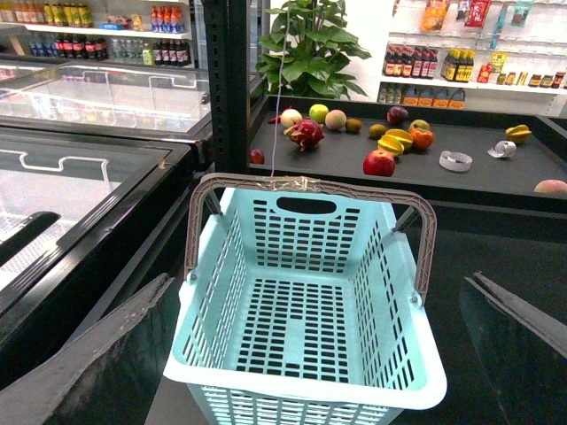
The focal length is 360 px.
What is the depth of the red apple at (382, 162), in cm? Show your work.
Actual size ≈ 9.0 cm
Endpoints: (364, 161), (394, 164)
Apparent size = √((394 - 364)² + (164 - 161)²) = 30 px
Depth = focal length × actual size / apparent size = 360 × 9.0 / 30 = 108.0 cm
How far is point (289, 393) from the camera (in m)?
0.32
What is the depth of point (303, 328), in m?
0.61
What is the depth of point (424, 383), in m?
0.35
